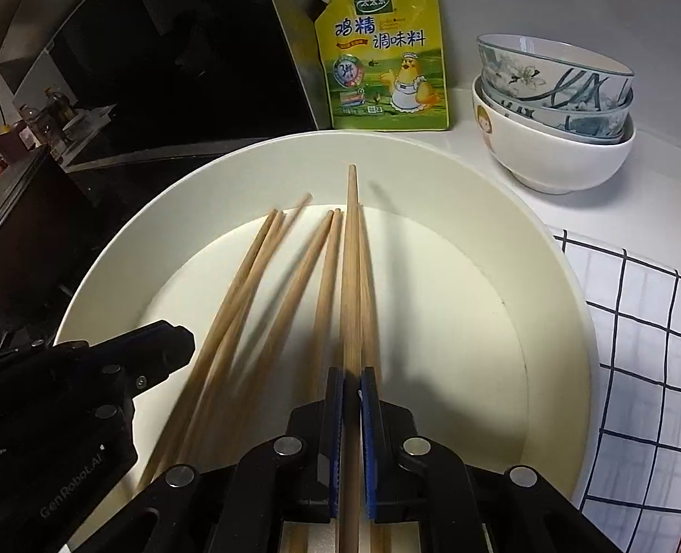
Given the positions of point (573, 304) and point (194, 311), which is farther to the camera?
point (194, 311)

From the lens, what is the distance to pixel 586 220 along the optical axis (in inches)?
8.60

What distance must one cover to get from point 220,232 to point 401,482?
22.7 centimetres

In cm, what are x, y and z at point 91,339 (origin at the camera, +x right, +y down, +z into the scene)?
(-17.4, 4.0, 18.8)

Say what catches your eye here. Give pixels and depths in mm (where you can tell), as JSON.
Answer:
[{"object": "large cream plate", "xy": [540, 311], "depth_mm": 132}, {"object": "yellow seasoning pouch", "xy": [386, 56], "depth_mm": 280}, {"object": "checked cloth", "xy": [680, 339]}]

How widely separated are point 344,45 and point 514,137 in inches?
7.77

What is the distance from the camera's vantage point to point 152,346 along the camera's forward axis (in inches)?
4.70

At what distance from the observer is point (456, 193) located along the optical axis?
0.173 meters

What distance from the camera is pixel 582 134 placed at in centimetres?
16.1

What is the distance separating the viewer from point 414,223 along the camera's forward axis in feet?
0.701

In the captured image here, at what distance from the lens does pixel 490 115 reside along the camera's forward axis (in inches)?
7.82

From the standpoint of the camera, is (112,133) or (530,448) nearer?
(530,448)

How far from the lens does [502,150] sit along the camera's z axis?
21.5cm

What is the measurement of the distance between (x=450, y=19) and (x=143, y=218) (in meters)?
0.313

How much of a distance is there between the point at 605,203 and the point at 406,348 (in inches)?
8.80

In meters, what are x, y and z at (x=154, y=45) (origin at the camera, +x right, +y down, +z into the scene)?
(-0.214, -0.272, 0.282)

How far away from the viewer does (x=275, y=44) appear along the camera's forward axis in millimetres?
254

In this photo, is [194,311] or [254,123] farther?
[254,123]
